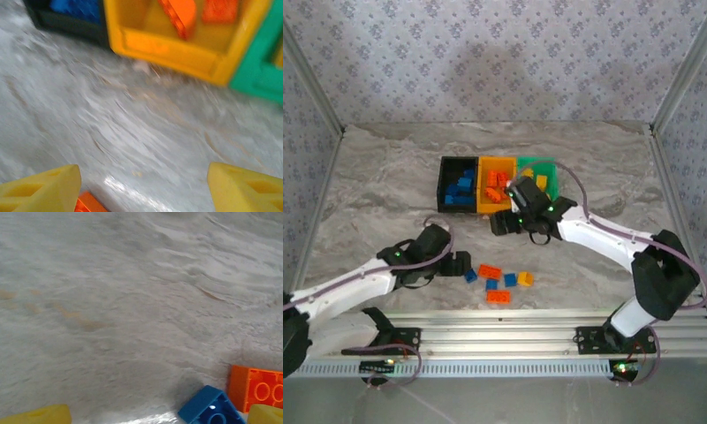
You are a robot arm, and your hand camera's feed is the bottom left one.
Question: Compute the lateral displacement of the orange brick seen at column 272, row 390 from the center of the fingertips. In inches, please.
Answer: 3.3 in right

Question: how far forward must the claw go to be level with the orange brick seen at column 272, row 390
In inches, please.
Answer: 2.0 in

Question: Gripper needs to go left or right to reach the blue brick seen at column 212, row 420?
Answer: Right

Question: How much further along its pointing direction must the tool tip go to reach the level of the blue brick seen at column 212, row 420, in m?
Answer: 0.039 m

